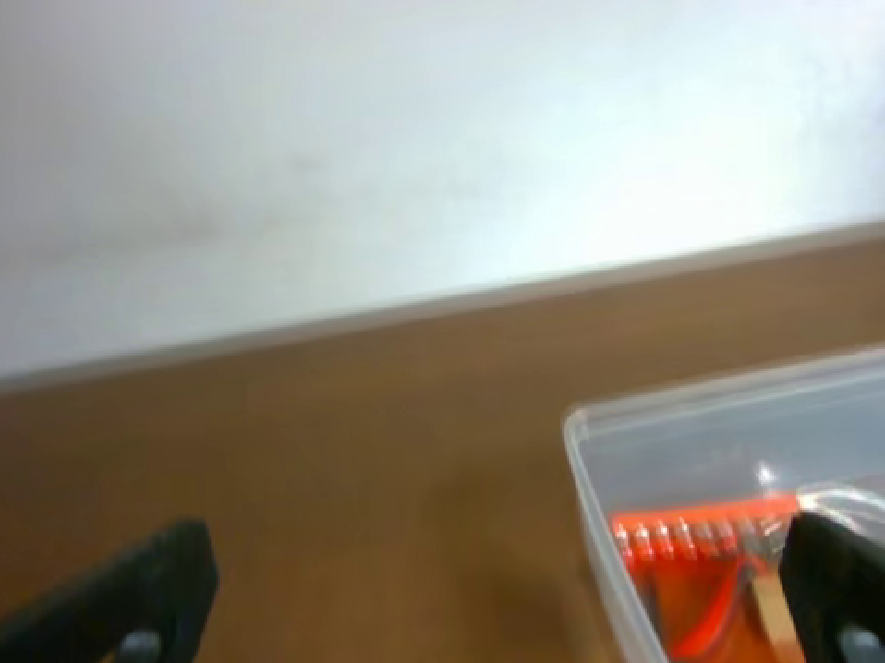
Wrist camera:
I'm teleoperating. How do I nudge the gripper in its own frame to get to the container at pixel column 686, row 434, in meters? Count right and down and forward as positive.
(0.113, 0.147, 0.234)
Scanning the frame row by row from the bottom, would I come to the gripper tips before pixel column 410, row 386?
Yes.
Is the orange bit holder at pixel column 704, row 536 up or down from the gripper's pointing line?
down
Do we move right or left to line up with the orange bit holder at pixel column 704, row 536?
right
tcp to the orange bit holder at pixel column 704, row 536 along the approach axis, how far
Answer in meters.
0.192
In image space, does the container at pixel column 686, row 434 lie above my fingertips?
Yes.
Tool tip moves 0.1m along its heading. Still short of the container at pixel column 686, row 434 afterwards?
Yes.
